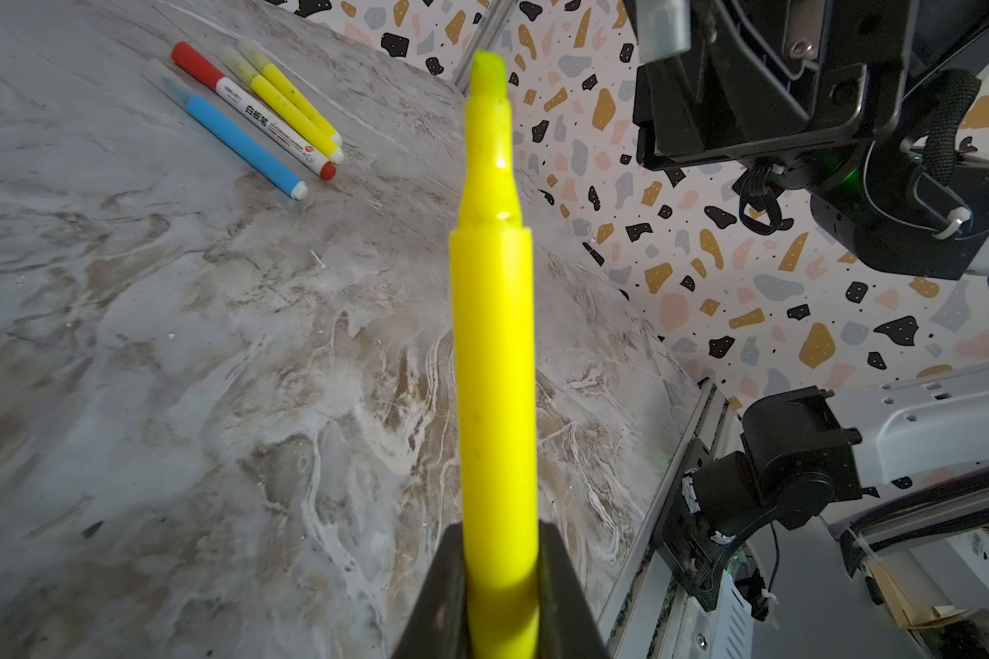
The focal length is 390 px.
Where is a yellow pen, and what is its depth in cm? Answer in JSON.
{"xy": [493, 246], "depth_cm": 6.3}
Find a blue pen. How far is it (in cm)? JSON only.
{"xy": [158, 74], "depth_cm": 30.6}
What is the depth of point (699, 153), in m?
0.17
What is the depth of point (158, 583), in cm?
15.2
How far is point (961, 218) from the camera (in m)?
0.20
